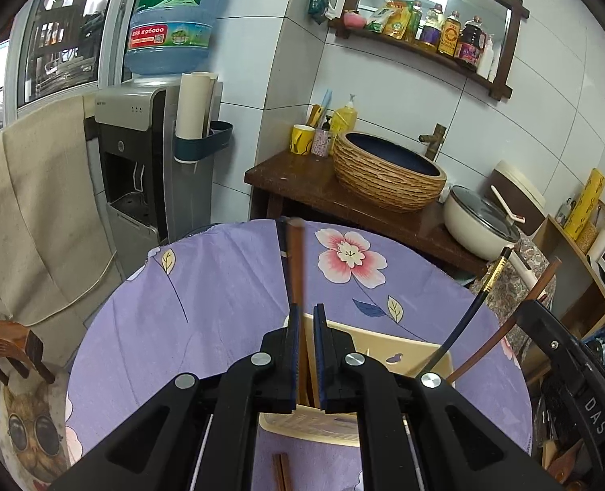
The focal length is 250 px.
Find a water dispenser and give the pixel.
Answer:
(144,149)

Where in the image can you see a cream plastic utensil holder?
[386,349]

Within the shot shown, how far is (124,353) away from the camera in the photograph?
23.3cm

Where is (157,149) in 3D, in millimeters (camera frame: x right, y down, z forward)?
(-369, -244, 516)

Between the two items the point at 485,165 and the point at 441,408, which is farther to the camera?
the point at 485,165

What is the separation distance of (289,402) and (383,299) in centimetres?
38.3

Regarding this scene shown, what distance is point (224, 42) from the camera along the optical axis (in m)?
0.54

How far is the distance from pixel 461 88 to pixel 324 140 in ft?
2.06

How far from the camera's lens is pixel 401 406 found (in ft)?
0.20

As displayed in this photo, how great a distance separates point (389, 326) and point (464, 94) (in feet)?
3.12

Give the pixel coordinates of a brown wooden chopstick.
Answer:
(296, 265)

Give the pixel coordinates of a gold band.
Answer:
[487,286]

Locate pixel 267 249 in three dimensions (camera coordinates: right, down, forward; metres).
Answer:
(-0.062, 0.007, 0.436)

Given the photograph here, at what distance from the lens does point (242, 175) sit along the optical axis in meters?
0.79

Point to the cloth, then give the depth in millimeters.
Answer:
[225,289], 354 millimeters

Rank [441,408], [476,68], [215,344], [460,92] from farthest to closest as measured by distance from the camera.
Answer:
[460,92]
[476,68]
[215,344]
[441,408]

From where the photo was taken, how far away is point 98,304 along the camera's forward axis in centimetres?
78.4

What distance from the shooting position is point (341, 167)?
700 millimetres

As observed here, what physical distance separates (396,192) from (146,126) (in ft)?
2.17

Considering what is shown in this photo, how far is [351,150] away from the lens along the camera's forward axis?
63.5 cm

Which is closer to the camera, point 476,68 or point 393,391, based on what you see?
point 393,391

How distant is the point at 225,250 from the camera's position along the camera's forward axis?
1.349ft
